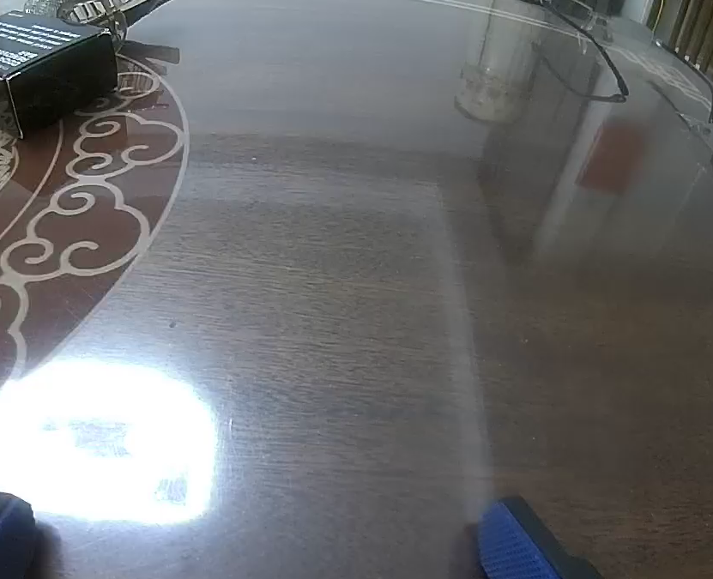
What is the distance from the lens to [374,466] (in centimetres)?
11.8

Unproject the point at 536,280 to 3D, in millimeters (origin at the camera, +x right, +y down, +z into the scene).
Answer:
(61, -4, 171)

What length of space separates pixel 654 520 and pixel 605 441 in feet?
0.089

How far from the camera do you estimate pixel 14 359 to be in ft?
0.395

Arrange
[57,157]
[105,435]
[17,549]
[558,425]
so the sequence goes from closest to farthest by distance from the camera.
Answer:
[17,549] → [105,435] → [558,425] → [57,157]

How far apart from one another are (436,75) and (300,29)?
9.1 centimetres

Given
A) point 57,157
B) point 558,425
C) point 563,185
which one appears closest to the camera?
point 558,425

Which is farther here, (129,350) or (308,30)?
(308,30)

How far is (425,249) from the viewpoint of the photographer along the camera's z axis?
172mm

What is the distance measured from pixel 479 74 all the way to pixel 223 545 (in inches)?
10.91

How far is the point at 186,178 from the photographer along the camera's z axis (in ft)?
0.594

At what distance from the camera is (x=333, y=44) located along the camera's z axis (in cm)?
28.5

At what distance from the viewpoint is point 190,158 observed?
0.623 feet

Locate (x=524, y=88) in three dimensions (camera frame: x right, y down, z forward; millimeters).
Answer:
(102, -117, 284)

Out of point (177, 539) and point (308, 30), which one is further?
point (308, 30)

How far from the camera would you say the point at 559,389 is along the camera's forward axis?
14.2cm

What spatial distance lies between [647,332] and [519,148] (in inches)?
4.12

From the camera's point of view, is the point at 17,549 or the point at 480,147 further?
the point at 480,147

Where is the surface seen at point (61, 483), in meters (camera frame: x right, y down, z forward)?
(-0.066, 0.044, 0.101)

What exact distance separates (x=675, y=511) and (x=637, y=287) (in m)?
0.086

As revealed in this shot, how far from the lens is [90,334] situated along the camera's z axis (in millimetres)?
130

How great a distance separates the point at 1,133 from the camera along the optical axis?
0.640 feet

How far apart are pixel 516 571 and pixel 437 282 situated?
0.091 m
